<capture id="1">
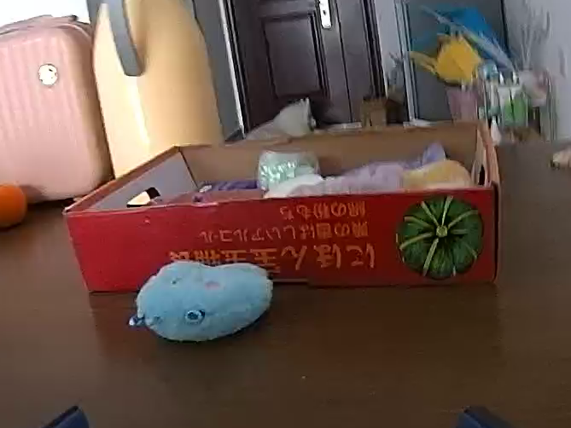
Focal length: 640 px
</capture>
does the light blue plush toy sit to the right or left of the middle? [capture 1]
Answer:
left
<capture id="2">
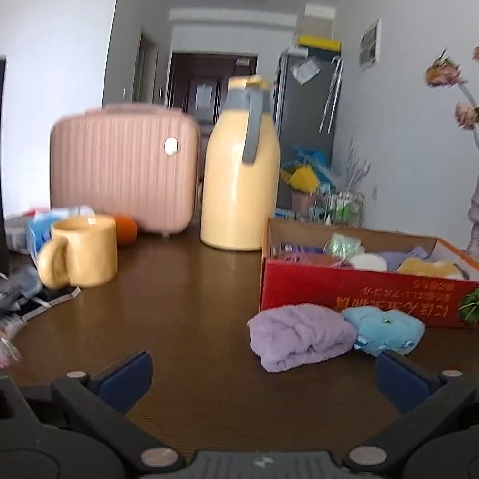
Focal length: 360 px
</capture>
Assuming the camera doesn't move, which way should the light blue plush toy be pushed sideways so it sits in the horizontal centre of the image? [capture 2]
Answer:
left
